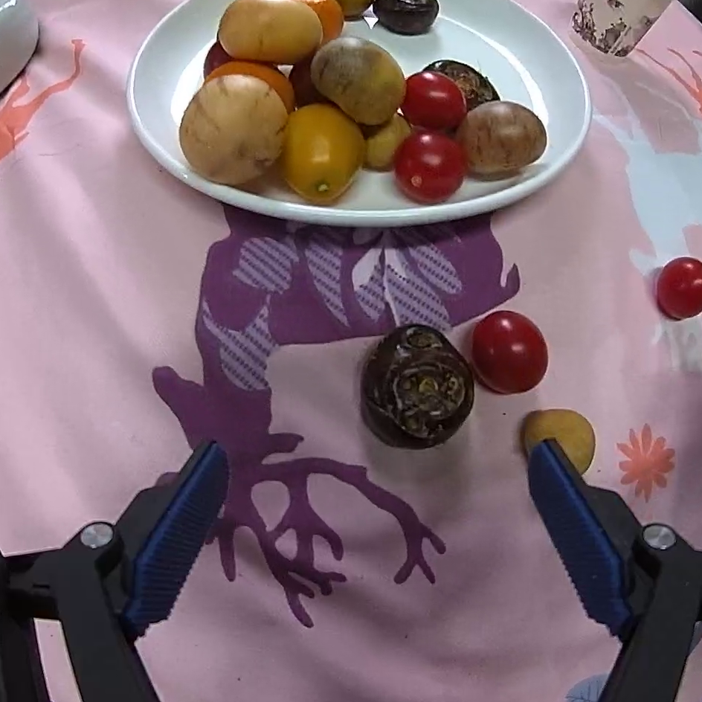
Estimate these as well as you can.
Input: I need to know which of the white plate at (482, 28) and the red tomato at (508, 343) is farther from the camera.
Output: white plate
